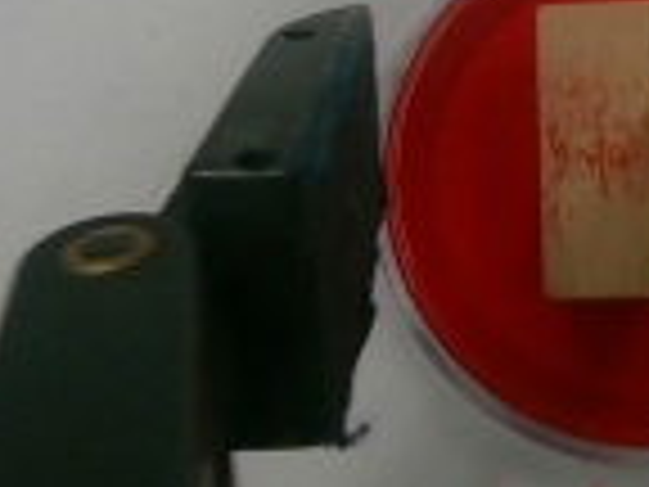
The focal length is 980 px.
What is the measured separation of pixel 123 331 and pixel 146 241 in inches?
0.45

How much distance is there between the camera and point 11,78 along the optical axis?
17.6 centimetres

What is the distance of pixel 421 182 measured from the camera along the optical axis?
14.0 cm

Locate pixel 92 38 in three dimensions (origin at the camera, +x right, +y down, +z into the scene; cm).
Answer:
(-3.8, -3.5, 17.2)

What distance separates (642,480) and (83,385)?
0.327ft

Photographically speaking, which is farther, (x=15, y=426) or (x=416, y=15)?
(x=416, y=15)

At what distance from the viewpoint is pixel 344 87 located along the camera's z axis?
95 mm

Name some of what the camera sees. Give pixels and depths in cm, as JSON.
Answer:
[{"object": "small wooden block", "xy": [601, 151], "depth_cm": 11.0}]

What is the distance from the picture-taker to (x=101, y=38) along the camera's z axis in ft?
0.564

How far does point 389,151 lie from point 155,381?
0.080 metres

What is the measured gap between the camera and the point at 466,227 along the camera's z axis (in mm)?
138

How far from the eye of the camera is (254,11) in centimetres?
16.5

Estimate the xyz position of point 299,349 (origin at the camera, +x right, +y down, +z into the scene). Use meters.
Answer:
(-0.002, 0.009, 0.085)

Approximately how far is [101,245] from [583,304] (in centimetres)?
7.4

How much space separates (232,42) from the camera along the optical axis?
0.543 ft

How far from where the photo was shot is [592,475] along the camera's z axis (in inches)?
5.66

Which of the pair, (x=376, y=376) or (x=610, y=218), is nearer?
(x=610, y=218)

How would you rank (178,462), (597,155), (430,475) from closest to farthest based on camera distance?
1. (178,462)
2. (597,155)
3. (430,475)
